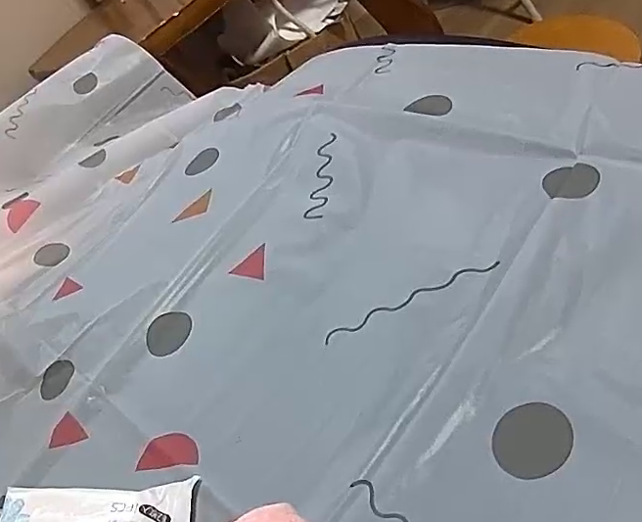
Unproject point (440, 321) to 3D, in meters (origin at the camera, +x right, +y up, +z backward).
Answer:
(0.054, -0.025, -0.266)

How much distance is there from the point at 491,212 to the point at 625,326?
3.78 inches

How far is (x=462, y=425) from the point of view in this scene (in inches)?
8.93

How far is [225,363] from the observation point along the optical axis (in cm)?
30.9

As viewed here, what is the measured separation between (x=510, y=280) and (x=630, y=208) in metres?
0.072

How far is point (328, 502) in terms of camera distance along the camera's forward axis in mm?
228

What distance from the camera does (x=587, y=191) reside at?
0.910ft

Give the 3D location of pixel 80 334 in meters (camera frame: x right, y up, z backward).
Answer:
(-0.162, -0.047, -0.383)

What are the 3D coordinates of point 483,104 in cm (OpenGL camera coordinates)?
(10.3, 9.9, -35.8)

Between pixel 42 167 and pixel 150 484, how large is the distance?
1.646 feet

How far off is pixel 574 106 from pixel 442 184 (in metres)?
0.097

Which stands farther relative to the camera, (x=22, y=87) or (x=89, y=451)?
(x=22, y=87)

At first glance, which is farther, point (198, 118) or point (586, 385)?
point (198, 118)

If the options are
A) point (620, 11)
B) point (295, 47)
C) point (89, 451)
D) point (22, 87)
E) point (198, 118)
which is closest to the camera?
point (89, 451)

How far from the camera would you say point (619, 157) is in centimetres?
28.3

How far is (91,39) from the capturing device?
0.957 meters

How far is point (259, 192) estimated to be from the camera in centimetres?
40.1

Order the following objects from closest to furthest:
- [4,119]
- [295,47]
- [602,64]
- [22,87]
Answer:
[602,64]
[4,119]
[295,47]
[22,87]

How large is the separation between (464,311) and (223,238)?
17.9 cm

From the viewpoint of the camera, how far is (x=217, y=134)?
48.5 cm

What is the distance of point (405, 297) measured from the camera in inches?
11.23

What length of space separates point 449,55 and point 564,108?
115mm

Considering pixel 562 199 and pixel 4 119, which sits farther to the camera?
pixel 4 119
